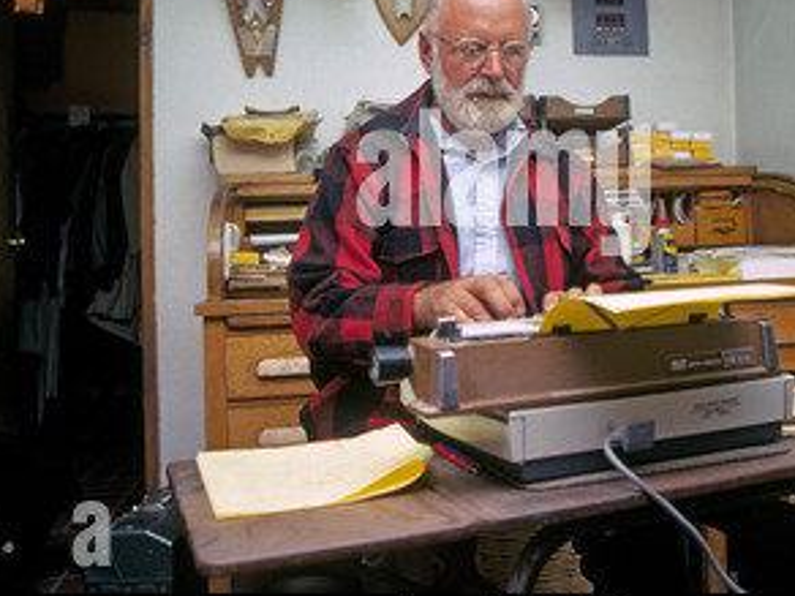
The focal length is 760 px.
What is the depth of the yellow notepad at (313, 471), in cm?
79.0
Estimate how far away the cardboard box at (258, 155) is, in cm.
251.4
